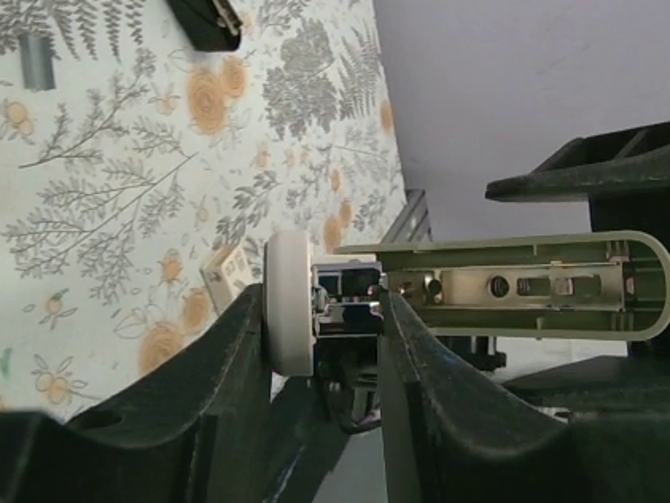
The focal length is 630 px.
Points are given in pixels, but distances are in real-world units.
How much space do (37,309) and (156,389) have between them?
243 mm

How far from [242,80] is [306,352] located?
0.373 meters

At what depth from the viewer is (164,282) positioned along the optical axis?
0.382 metres

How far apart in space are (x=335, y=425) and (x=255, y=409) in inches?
20.75

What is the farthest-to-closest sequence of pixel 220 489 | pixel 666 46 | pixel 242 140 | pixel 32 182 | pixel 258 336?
pixel 666 46 → pixel 242 140 → pixel 32 182 → pixel 258 336 → pixel 220 489

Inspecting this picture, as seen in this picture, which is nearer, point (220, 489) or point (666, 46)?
point (220, 489)

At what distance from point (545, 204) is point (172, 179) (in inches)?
22.41

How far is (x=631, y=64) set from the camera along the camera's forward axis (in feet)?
2.281

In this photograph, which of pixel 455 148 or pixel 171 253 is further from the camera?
pixel 455 148

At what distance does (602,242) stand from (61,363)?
259 millimetres

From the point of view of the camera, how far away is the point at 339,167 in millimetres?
625

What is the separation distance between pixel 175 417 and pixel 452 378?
0.039 m

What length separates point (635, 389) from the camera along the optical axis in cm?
16.8

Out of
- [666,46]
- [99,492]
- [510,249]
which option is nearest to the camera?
[99,492]

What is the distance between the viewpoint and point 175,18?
1.286ft

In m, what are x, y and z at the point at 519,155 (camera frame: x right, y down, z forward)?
(0.235, -0.123, 0.793)

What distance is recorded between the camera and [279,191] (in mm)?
512

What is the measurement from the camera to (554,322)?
0.599ft

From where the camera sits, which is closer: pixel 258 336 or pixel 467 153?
pixel 258 336

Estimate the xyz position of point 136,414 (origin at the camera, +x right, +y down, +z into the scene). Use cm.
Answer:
(-2.4, 1.9, 7.5)

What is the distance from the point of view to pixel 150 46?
370 mm

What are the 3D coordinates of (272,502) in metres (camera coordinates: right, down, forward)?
(-0.049, 0.197, 0.499)

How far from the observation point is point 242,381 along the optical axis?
0.299 feet
